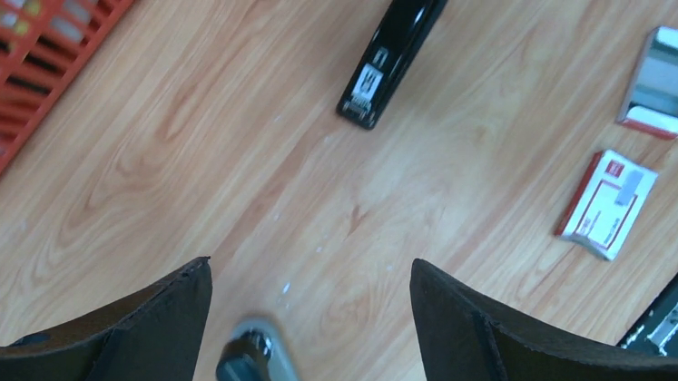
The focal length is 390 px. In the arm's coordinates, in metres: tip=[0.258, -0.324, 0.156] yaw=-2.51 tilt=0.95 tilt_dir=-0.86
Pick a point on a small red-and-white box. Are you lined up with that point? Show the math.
Small red-and-white box: pixel (617, 183)
Where the gripper would land if lowered straight down: (330, 254)
Offset right in the image ~ 0.199 m
Offset up in the image ~ 0.053 m
Image right, in the arm's axes = (cos(yaw), sin(yaw)) = (cos(-2.51), sin(-2.51)) = (-0.807, -0.590)
Image up, in the arm's axes = (-sin(yaw), cos(yaw)) = (0.590, -0.807)
Move = offset right * image right + offset up * image up = 0.199 * (-0.807, -0.590) + 0.053 * (0.590, -0.807) = (-0.129, -0.160) m
Target = tip + move = (0.258, -0.324) + (-0.129, -0.160) = (0.129, -0.484) m
Length of the move = sqrt((-0.129)**2 + (-0.160)**2) = 0.206 m
Lined up (within 0.02 m)? 0.206 >= 0.02, so no
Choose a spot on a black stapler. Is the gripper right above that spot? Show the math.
Black stapler: pixel (408, 22)
Where the gripper would land if lowered straight down: (330, 254)
Offset right in the image ~ 0.051 m
Offset up in the image ~ 0.149 m
Image right, in the arm's axes = (cos(yaw), sin(yaw)) = (cos(-2.51), sin(-2.51)) = (-0.807, -0.590)
Image up, in the arm's axes = (-sin(yaw), cos(yaw)) = (0.590, -0.807)
Move = offset right * image right + offset up * image up = 0.051 * (-0.807, -0.590) + 0.149 * (0.590, -0.807) = (0.047, -0.150) m
Target = tip + move = (0.258, -0.324) + (0.047, -0.150) = (0.305, -0.474) m
Length of the move = sqrt(0.047**2 + (-0.150)**2) = 0.157 m
Lined up (within 0.02 m)? 0.157 >= 0.02, so no
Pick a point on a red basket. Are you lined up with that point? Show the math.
Red basket: pixel (7, 49)
Where the gripper would land if lowered straight down: (330, 254)
Offset right in the image ~ -0.198 m
Offset up in the image ~ 0.126 m
Image right, in the arm's axes = (cos(yaw), sin(yaw)) = (cos(-2.51), sin(-2.51)) = (-0.807, -0.590)
Image up, in the arm's axes = (-sin(yaw), cos(yaw)) = (0.590, -0.807)
Move = offset right * image right + offset up * image up = -0.198 * (-0.807, -0.590) + 0.126 * (0.590, -0.807) = (0.234, 0.015) m
Target = tip + move = (0.258, -0.324) + (0.234, 0.015) = (0.492, -0.309) m
Length of the move = sqrt(0.234**2 + 0.015**2) = 0.234 m
Lined up (within 0.02 m)? 0.234 >= 0.02, so no
